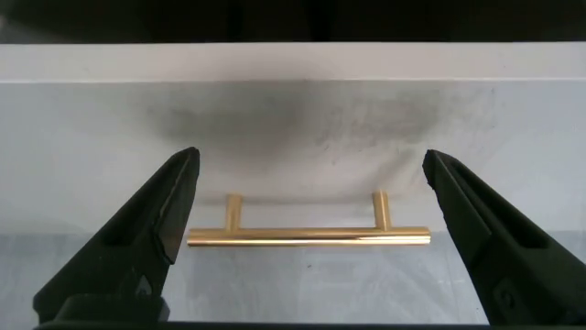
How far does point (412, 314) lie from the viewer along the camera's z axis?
1.721 feet

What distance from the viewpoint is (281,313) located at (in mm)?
537

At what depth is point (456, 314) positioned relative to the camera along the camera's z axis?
0.527 meters

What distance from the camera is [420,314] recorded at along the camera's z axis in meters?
0.525

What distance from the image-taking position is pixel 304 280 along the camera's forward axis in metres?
0.508

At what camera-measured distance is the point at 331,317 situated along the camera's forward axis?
52.6 centimetres

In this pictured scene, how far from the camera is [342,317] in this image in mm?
524
